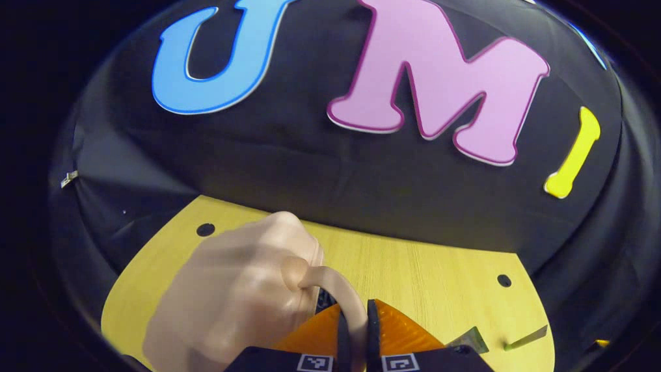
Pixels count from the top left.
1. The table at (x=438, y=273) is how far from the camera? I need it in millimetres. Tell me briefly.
Close to 422 millimetres.
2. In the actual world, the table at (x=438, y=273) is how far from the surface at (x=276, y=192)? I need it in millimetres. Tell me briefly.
Somewhere around 454 millimetres.
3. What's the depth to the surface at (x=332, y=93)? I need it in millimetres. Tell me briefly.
Around 303 millimetres.
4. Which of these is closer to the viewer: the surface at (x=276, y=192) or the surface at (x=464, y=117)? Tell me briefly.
Should be the surface at (x=464, y=117).
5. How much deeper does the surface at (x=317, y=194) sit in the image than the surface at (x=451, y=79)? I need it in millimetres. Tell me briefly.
That's about 213 millimetres.
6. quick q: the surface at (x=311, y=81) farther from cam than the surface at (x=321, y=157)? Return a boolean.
False
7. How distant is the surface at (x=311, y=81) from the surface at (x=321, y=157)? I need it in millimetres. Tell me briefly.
It comes to 162 millimetres.
